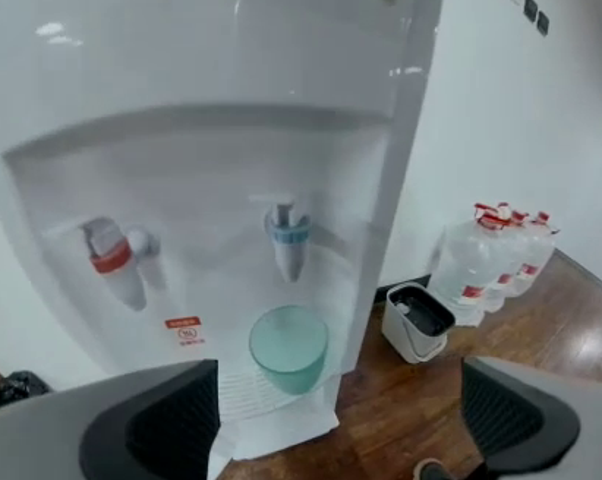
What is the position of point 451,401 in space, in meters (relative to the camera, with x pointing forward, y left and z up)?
(0.529, -0.492, -0.574)

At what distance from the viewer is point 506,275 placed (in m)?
0.713

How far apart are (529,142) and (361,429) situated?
1.410 meters

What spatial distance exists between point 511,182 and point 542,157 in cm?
32.5

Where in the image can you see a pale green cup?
[287,347]

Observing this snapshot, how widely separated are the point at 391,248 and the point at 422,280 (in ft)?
0.970

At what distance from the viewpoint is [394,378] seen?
635 millimetres

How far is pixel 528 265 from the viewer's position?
0.813 m

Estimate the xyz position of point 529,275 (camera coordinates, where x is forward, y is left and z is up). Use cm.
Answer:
(83.2, -130.8, -19.7)

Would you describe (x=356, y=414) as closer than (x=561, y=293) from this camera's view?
Yes

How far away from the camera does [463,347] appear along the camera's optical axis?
69.7 cm

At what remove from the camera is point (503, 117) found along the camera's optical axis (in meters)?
0.580

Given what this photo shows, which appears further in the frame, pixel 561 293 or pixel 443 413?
pixel 561 293

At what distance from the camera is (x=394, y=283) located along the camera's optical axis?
2.830ft

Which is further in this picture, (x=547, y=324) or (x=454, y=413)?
(x=547, y=324)

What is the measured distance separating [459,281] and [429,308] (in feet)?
0.582

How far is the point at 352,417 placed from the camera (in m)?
0.548

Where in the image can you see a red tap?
(110, 256)

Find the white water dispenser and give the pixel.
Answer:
(207,103)

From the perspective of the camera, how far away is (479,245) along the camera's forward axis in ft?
2.222
